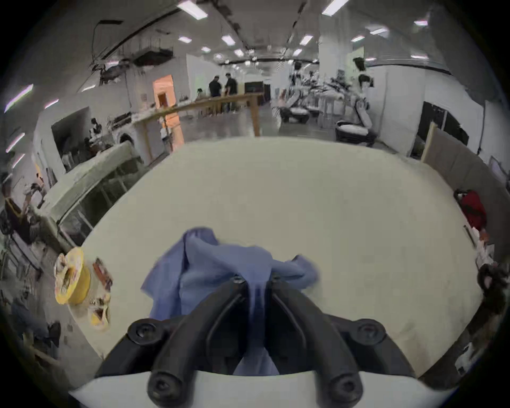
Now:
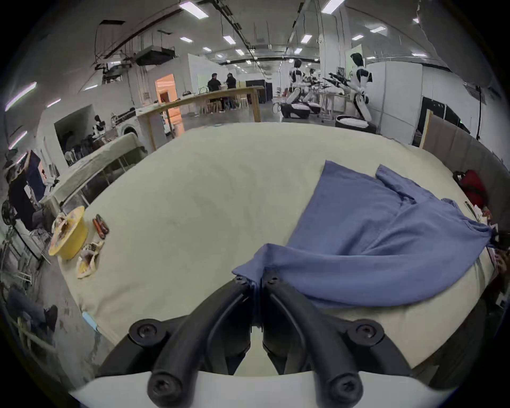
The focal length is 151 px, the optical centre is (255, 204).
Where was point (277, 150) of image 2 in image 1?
[280, 182]
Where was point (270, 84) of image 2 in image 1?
[268, 86]
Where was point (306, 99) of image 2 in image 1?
[305, 102]
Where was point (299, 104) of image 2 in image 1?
[298, 108]
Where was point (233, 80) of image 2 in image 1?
[233, 83]
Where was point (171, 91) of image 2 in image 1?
[169, 92]
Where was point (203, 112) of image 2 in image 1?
[201, 115]
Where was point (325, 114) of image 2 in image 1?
[324, 118]
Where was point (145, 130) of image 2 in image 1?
[141, 137]
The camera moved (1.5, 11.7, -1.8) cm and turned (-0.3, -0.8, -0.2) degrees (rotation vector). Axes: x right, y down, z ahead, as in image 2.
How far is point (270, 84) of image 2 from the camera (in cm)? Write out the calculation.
Same point in image 1: (268, 86)
Lens distortion: too large to triangulate
Estimated depth ≈ 551.3 cm
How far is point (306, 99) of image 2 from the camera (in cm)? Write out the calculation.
Same point in image 1: (305, 102)
Lens distortion: too large to triangulate
Estimated depth ≈ 376.0 cm
